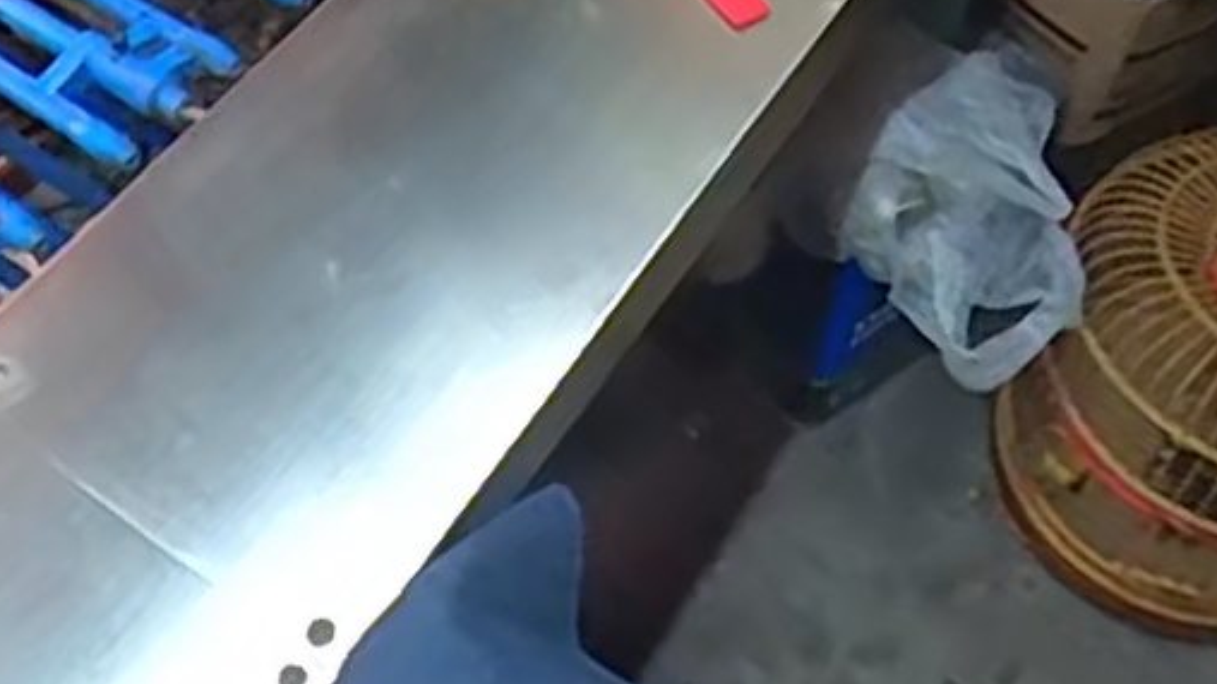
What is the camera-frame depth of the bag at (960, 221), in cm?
102.3
